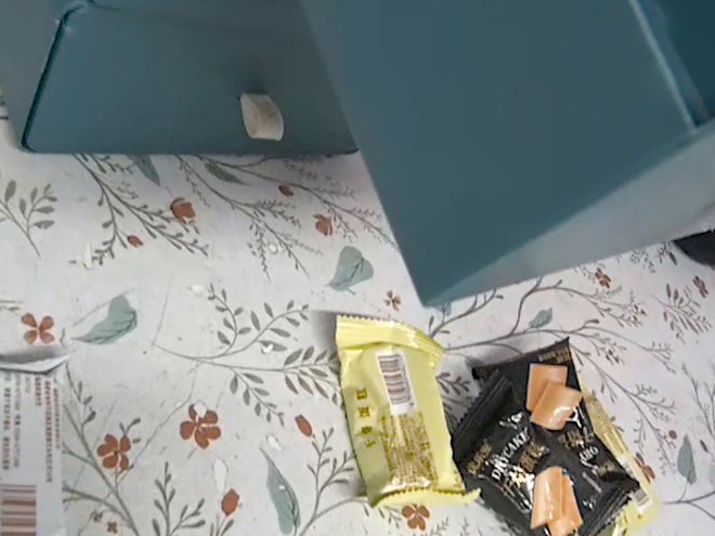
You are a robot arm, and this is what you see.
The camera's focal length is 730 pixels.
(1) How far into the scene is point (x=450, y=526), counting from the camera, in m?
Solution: 0.317 m.
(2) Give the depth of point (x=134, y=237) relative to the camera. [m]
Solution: 0.292 m.
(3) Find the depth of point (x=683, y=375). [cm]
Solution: 50.7 cm.
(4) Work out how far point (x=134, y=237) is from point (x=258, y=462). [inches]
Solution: 3.9 in.
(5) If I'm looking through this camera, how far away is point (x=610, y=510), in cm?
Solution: 34.5 cm.
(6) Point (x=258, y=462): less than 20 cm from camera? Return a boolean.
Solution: False
